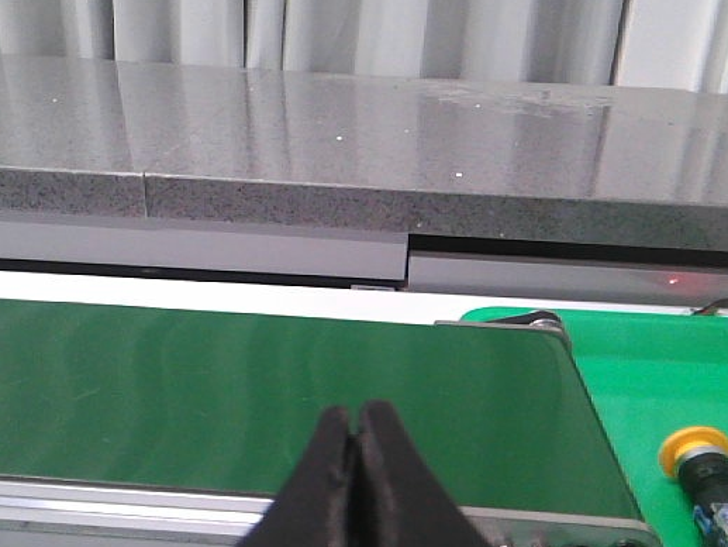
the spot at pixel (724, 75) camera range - 44.1 inches
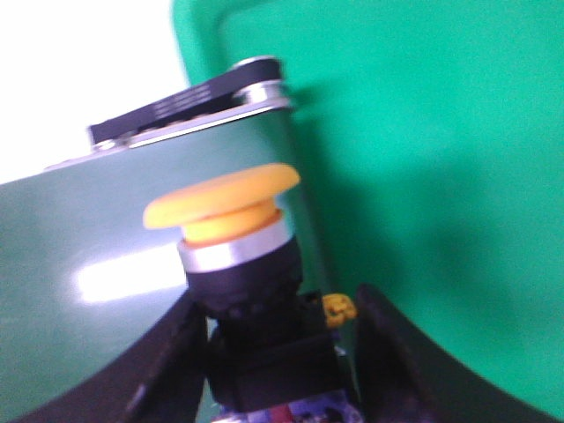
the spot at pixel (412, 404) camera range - 2.5 inches
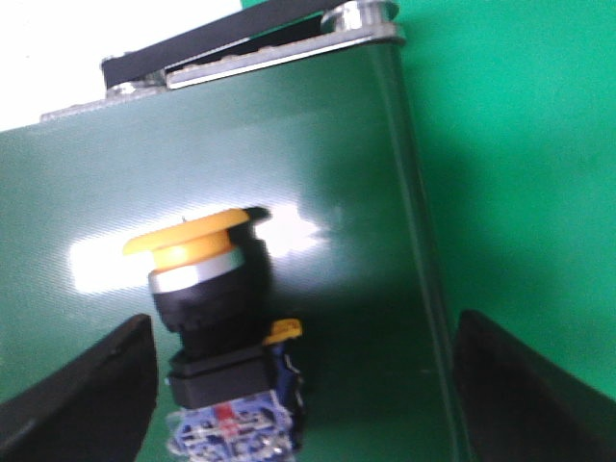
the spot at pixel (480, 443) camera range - 4.0 inches
